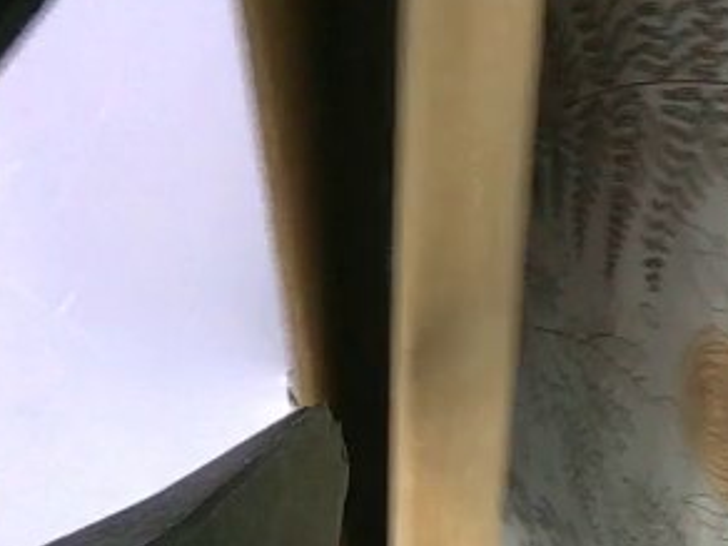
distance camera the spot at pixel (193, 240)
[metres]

0.717 meters.

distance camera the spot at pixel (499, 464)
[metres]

0.164 meters.

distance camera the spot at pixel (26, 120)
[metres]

0.677 meters.

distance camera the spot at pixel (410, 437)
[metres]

0.161 meters.

